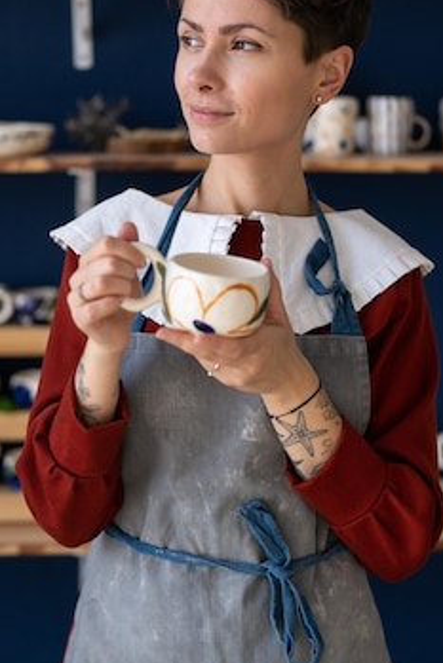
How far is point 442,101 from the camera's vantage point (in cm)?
232

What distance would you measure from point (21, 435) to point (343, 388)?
3.62ft

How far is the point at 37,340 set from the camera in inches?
91.2

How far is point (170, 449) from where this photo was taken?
1331 millimetres

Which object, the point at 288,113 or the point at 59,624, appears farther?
the point at 59,624

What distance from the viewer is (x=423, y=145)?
2317 mm

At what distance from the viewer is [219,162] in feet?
4.48

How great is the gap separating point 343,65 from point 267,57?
111mm

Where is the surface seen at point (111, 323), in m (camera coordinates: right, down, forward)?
(-0.10, -0.01, 1.17)

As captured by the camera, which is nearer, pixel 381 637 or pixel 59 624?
pixel 381 637

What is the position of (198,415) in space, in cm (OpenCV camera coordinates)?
(-2, 8, 133)

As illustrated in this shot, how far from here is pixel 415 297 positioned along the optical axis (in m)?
1.37

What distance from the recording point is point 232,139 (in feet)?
4.10

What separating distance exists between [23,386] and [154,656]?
1.04 metres

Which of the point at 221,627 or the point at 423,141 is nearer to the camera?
the point at 221,627

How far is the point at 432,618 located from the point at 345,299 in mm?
1416

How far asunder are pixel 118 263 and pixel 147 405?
248 mm

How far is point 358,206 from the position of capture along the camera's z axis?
2425mm

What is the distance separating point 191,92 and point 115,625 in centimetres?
54

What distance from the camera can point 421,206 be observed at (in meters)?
2.44

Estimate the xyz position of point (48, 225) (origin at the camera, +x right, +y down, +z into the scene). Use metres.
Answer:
(-0.31, -0.19, 2.39)
